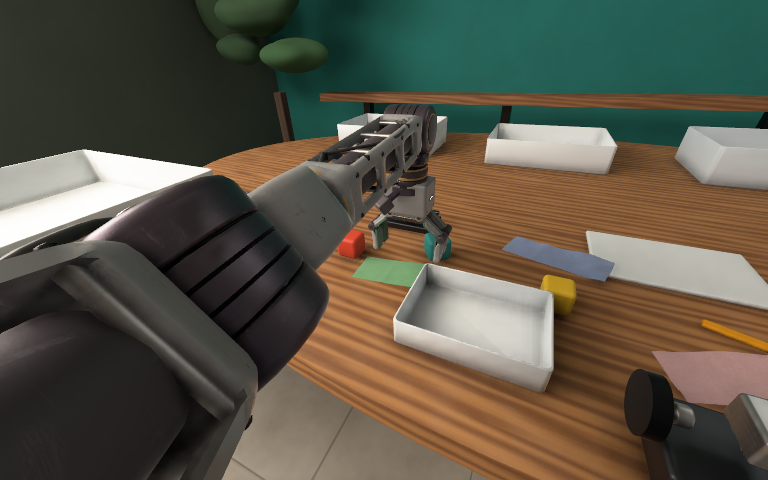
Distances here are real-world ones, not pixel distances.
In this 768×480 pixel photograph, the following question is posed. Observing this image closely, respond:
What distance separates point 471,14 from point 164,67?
1.986 metres

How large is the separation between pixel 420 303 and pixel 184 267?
0.460 meters

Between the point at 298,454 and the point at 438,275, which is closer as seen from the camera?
the point at 438,275

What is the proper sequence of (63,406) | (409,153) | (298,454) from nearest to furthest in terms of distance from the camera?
1. (63,406)
2. (409,153)
3. (298,454)

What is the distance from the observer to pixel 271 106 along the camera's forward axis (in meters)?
2.757

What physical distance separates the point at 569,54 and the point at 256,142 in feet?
7.954

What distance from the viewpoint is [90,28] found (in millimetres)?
1588

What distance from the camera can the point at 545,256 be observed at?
0.663 m

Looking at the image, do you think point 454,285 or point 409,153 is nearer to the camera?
point 409,153

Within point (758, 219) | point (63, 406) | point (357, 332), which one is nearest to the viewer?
point (63, 406)

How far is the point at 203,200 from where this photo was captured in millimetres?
139

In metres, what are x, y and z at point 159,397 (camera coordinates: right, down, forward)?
(-0.066, 0.046, 0.089)

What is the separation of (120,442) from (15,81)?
7.383 feet

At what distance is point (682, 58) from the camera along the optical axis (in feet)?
5.306

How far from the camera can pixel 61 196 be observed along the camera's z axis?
3.518 ft

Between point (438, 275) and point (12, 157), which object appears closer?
point (438, 275)

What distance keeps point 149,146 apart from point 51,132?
44.8cm

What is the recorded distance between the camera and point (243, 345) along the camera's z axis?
0.439 feet

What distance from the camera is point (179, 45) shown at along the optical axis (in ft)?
6.501

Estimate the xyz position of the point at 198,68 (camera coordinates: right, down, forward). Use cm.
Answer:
(-130.3, -120.4, 211.7)

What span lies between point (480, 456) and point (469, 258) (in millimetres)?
390

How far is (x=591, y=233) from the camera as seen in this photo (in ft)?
2.355

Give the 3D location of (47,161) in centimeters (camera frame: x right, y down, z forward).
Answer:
(-118.1, -27.5, 105.8)
